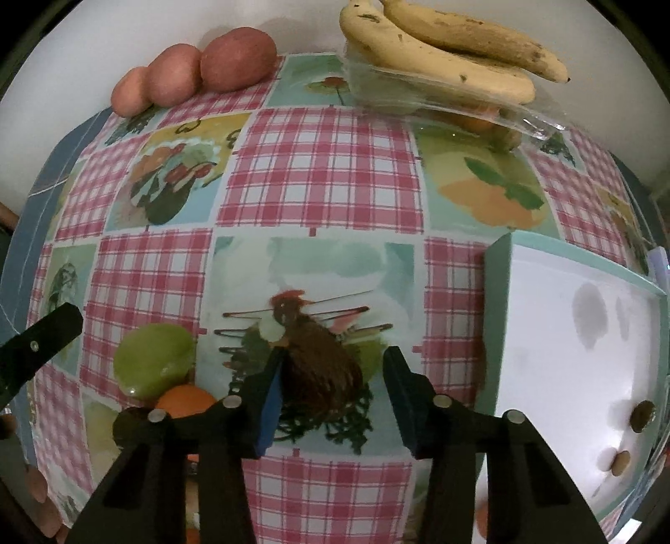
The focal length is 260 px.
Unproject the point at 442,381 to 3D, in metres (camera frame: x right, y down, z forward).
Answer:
(0.058, 0.049, 0.121)

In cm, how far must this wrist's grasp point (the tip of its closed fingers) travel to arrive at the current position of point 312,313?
2.6

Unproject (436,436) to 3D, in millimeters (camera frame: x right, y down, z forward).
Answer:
(29, 42, 60)

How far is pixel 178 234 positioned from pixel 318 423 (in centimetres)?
14.1

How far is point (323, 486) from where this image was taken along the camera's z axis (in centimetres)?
10.7

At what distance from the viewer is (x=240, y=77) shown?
6.63 inches

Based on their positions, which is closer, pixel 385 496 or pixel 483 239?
pixel 385 496

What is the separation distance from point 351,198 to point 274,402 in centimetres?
11.4

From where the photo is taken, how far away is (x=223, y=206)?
14.5 cm

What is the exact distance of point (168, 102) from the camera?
0.584ft

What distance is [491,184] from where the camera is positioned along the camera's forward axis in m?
0.146

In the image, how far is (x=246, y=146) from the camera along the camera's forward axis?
0.159 metres

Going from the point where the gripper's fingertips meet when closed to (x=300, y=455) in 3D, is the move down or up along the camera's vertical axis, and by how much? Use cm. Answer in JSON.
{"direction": "down", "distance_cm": 5.0}

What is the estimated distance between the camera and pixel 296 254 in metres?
0.136

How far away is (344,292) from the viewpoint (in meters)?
0.132

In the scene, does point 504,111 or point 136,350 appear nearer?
point 136,350

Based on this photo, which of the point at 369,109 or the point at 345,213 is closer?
the point at 345,213

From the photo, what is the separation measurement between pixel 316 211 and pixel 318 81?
0.161 meters

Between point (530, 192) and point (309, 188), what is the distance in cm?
16.8

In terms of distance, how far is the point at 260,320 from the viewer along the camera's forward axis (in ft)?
0.427

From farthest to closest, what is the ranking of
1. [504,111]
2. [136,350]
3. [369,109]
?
[369,109]
[504,111]
[136,350]

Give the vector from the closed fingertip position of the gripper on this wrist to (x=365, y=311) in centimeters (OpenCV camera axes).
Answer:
(1.5, -2.5, 0.1)

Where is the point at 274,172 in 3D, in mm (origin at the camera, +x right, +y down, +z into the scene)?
(-38, -74, 150)

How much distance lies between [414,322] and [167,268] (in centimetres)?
15.0

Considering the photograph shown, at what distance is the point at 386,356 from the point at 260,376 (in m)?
0.054

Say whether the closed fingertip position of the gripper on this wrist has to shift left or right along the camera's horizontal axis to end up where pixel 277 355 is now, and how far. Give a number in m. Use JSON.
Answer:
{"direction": "left", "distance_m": 0.024}

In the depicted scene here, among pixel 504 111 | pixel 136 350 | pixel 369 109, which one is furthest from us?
pixel 369 109
